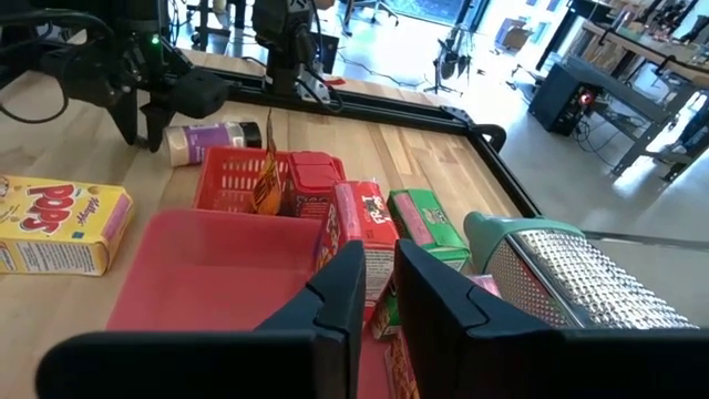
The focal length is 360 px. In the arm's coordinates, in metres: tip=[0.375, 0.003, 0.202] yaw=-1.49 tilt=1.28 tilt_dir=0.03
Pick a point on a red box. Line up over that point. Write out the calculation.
Red box: pixel (316, 167)
Going straight down, the gripper lands: below the picture
Offset right in the picture ≈ -0.026 m
Offset up in the picture ≈ 0.228 m
Picture right, in the arm's axes = (cos(yaw), sin(yaw)) = (cos(-1.49), sin(-1.49)) = (0.081, -0.997)
Picture up, in the arm's axes = (-sin(yaw), cos(yaw)) = (0.997, 0.081)
Move = offset right × picture right + offset up × picture up = -0.026 × (0.081, -0.997) + 0.228 × (0.997, 0.081) = (0.225, 0.044) m
Target = tip + move = (0.375, 0.003) + (0.225, 0.044) = (0.600, 0.047) m
Length of the move = √(0.225² + 0.044²) = 0.229 m
Lined up before the move (within 0.02 m)? 0.229 ≥ 0.02, so no
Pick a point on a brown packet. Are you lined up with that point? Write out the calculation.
Brown packet: pixel (267, 187)
Going straight down, the gripper lands: below the picture
Offset right in the picture ≈ -0.069 m
Offset up in the picture ≈ 0.209 m
Picture right, in the arm's axes = (cos(yaw), sin(yaw)) = (cos(-1.49), sin(-1.49)) = (0.081, -0.997)
Picture up, in the arm's axes = (-sin(yaw), cos(yaw)) = (0.997, 0.081)
Move = offset right × picture right + offset up × picture up = -0.069 × (0.081, -0.997) + 0.209 × (0.997, 0.081) = (0.203, 0.086) m
Target = tip + move = (0.375, 0.003) + (0.203, 0.086) = (0.578, 0.089) m
Length of the move = √(0.203² + 0.086²) = 0.220 m
Lined up (within 0.02 m)? 0.220 ≥ 0.02, so no
